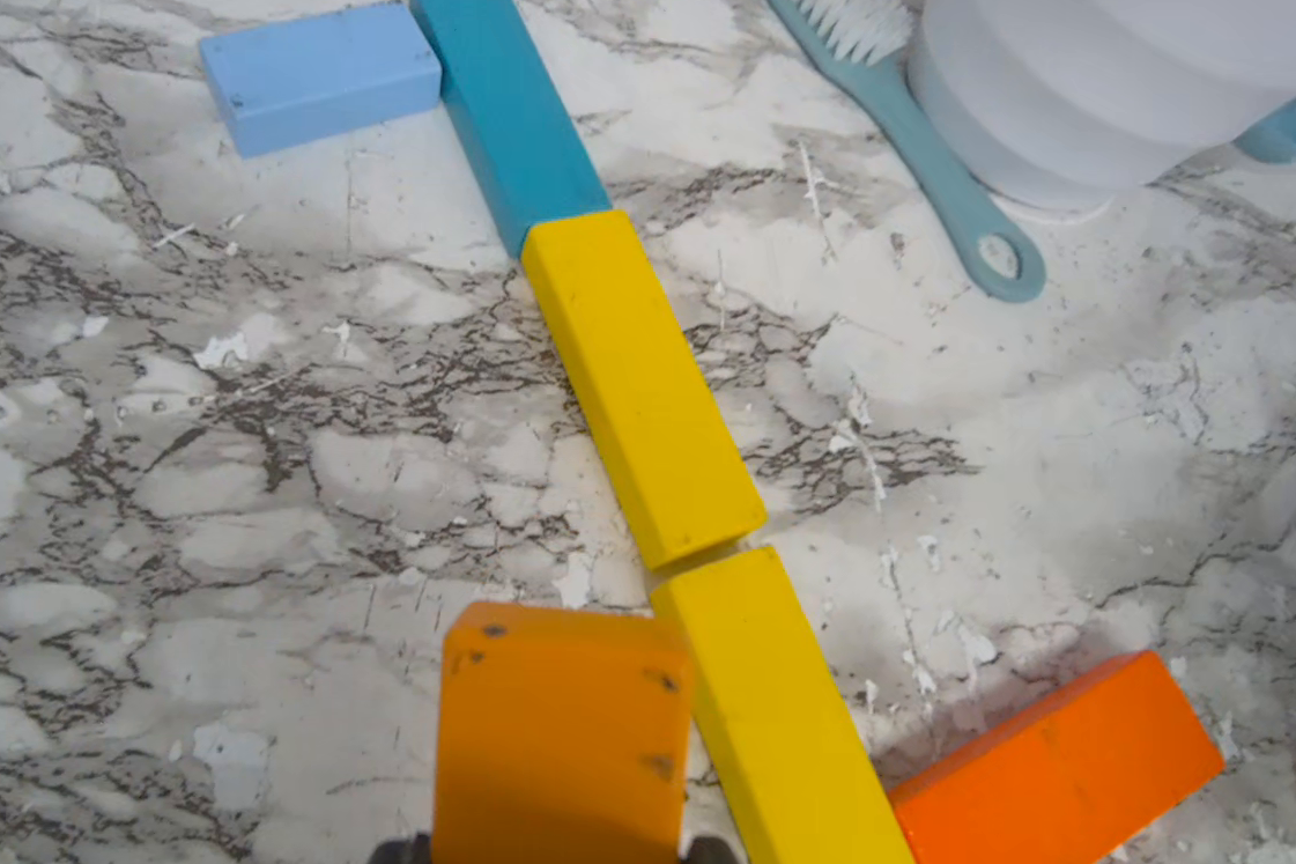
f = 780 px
The width of the light-blue block at (334, 73) is three centimetres.
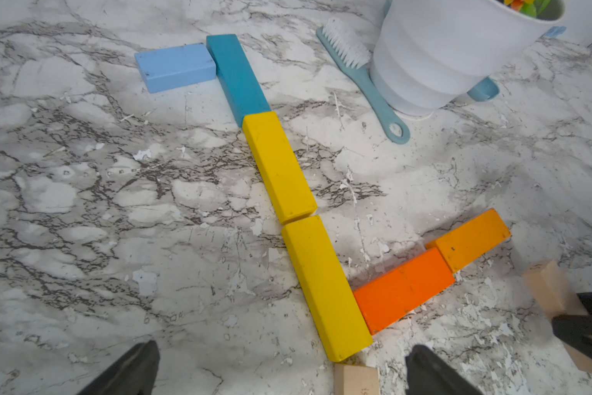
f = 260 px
The width of the teal bar at (247, 100) is three centimetres.
